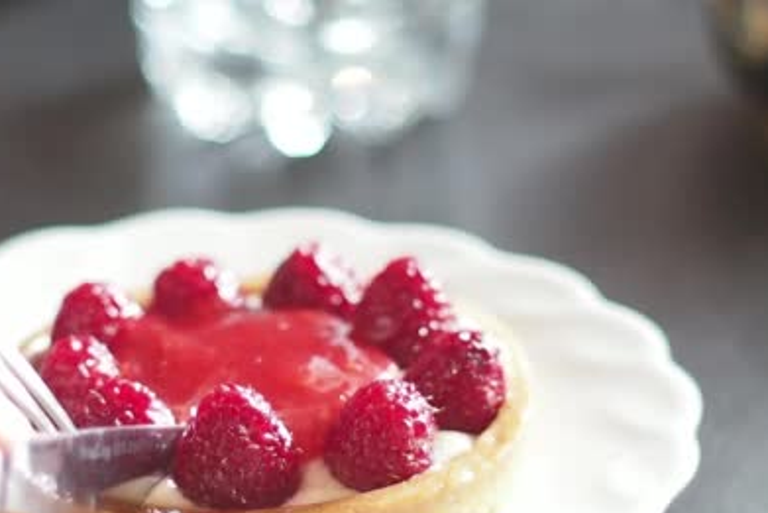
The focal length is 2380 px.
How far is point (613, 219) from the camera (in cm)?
63.2
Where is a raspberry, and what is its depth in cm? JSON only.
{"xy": [236, 453], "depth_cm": 43.6}
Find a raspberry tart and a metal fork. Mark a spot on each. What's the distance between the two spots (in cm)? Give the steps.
Raspberry tart: at (287, 421), depth ~ 45.2 cm
Metal fork: at (16, 380), depth ~ 43.0 cm
Difference across the image ~ 5.0 cm
Depth difference = 45.2 - 43.0 = 2.2 cm
Distance = sqrt(difference across the image**2 + depth difference**2) = sqrt(5.0**2 + 2.2**2) = 5.5 cm
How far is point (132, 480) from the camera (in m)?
0.445
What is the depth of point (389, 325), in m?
0.484
